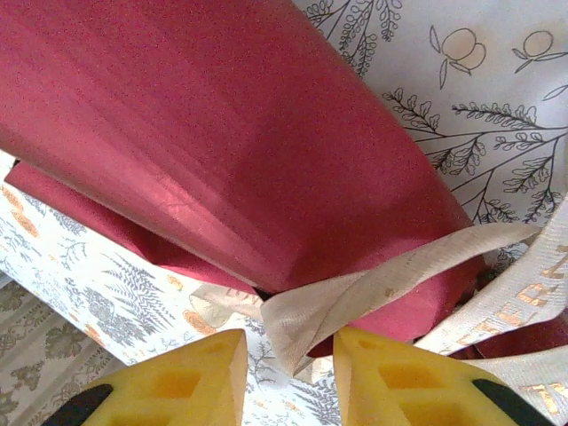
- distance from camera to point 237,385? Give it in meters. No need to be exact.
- 0.08 m.
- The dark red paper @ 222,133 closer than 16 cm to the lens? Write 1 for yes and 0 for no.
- 1
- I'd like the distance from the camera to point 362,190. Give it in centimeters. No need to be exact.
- 9 cm.
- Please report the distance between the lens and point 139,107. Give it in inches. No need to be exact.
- 3 in.
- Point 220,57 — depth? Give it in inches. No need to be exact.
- 3 in.
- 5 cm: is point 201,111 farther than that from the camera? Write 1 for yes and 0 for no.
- 1
